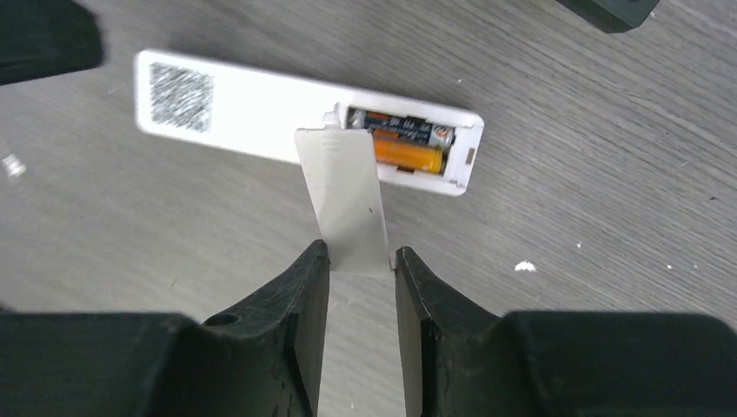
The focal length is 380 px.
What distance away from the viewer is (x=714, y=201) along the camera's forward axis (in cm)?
17.1

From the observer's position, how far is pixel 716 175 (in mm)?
167

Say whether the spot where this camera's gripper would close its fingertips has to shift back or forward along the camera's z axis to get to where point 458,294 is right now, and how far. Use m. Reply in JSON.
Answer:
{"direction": "back", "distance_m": 0.055}

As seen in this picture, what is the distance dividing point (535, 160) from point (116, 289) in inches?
9.68

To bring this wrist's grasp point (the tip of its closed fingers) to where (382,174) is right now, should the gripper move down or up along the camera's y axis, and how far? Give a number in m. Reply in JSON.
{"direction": "up", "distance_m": 0.032}

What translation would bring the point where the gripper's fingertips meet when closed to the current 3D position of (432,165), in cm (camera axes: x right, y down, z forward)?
(2.9, -3.6, 1.1)

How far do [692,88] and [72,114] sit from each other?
0.291 meters

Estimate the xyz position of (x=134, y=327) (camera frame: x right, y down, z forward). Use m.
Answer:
(-0.021, 0.011, 0.034)

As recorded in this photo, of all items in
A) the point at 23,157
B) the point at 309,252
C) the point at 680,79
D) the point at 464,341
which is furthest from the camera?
the point at 23,157

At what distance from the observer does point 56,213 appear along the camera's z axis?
21.1 cm

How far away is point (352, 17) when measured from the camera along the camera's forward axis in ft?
0.533

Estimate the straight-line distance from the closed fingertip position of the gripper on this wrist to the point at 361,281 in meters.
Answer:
0.059

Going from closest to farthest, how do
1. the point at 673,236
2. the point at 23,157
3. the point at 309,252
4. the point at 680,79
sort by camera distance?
the point at 309,252, the point at 680,79, the point at 673,236, the point at 23,157

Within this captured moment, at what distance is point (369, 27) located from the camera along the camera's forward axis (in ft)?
0.534

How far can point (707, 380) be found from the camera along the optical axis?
3.1cm

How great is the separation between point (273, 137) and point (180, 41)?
2.66 inches

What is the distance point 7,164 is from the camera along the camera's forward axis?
204 millimetres

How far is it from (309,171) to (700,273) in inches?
7.75

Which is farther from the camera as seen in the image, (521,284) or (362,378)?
(362,378)

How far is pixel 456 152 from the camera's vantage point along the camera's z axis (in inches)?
6.19

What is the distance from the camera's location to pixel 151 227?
0.207 meters

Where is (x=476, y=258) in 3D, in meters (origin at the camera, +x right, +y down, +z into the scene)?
(0.054, 0.025, 0.192)

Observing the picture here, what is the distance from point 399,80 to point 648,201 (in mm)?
129

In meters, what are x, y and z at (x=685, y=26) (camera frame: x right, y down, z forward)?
(0.127, -0.074, 0.150)

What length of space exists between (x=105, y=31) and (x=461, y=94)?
6.64 inches

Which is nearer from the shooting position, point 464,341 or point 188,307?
point 464,341

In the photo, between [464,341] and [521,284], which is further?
[521,284]
